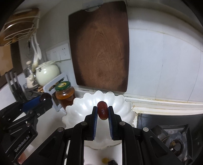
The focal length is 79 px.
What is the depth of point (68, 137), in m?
0.060
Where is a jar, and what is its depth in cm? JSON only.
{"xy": [65, 94], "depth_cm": 32.4}
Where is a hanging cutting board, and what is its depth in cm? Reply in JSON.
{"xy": [100, 48], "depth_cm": 27.7}
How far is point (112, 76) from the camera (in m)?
0.319
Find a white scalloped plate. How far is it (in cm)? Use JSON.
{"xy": [81, 108], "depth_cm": 36.1}
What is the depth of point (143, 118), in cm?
29.6
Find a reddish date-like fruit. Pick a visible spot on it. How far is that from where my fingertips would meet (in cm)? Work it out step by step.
Where the fingertips would meet: at (103, 108), depth ≈ 12.9 cm
Reddish date-like fruit: at (102, 110), depth ≈ 11.3 cm
Ahead = object depth − fingertip depth = 11.3 − 12.9 = -1.6 cm
Right of the fingertips ≈ 0.0 cm
Down from the fingertips ≈ -0.3 cm
Distance = √(ahead² + right² + down²) = √((-1.6)² + 0.0² + (-0.3)²) = 1.6 cm
